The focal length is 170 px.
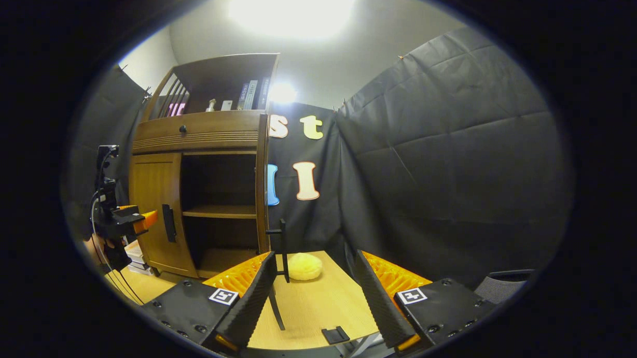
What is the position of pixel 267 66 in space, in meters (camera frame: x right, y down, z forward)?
(-0.254, -0.649, 0.630)

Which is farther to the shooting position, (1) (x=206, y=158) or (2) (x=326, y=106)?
(2) (x=326, y=106)

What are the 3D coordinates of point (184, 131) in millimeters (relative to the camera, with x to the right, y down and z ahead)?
(-449, -186, 410)

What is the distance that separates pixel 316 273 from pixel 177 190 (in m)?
0.667

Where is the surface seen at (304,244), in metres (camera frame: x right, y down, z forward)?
(-0.109, 0.593, 1.243)

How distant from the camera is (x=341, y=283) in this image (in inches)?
22.93

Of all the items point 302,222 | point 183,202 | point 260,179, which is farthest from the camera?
point 302,222

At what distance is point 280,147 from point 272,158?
0.125m

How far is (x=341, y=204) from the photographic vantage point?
4.065ft

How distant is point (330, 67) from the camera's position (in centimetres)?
135.4

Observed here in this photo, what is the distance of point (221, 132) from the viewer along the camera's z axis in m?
0.458

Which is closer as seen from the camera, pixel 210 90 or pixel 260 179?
pixel 260 179

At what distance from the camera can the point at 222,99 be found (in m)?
0.725

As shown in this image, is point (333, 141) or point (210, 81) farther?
point (333, 141)

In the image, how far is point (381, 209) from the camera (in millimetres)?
865

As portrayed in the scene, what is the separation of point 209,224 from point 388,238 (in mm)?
1005

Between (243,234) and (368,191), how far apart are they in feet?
2.666

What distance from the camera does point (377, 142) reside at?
90.5 centimetres

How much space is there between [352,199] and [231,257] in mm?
845

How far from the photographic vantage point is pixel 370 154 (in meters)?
0.965

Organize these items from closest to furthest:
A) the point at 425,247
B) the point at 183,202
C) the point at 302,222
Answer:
the point at 183,202 < the point at 425,247 < the point at 302,222

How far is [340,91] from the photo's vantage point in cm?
155.3

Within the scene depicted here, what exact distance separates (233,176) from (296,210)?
619mm
